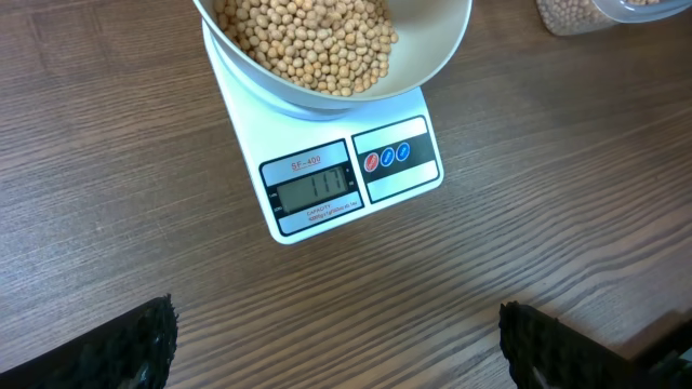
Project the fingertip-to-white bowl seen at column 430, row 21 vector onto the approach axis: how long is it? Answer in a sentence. Only counting the approach direction, the white bowl seen at column 430, row 21 is forward of the fingertip plane by 19.1cm.
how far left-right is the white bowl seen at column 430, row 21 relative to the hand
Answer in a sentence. The side-to-side move that centers the gripper on the white bowl seen at column 430, row 21 is 5.6cm to the right.
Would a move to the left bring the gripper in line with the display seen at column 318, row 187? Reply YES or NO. YES.
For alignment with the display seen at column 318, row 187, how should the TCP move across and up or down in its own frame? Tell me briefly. The gripper should go 2.1cm to the left and 3.7cm down.
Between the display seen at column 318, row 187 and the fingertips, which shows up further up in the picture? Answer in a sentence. In the picture, the display seen at column 318, row 187 appears further up.
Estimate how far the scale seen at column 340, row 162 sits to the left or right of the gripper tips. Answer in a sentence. The lateral move that lines the hand up with the scale seen at column 340, row 162 is 0.5cm to the left.
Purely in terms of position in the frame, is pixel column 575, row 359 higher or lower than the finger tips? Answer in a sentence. Pixel column 575, row 359 is lower in the frame.
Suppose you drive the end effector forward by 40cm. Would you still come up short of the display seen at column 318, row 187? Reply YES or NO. NO.
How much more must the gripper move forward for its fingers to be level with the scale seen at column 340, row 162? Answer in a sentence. The along-axis distance from the fingertips to the scale seen at column 340, row 162 works out to 17.7cm.
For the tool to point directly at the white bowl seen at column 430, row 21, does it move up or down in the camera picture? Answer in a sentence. To face the white bowl seen at column 430, row 21 head-on, the arm should shift in its camera frame up.
